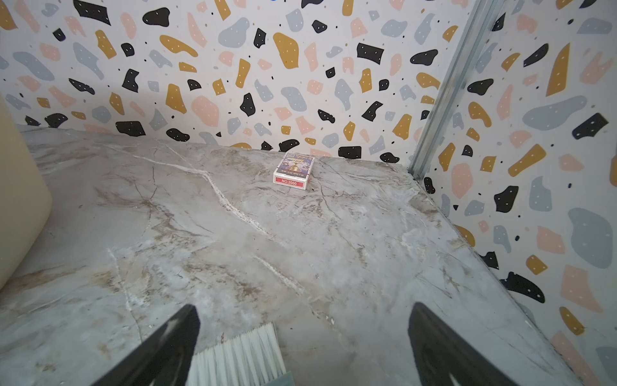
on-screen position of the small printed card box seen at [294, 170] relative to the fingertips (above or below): above
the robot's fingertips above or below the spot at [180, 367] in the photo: above
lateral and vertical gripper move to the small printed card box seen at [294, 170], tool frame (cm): 1 left and 5 down
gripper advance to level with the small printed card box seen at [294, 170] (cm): 30
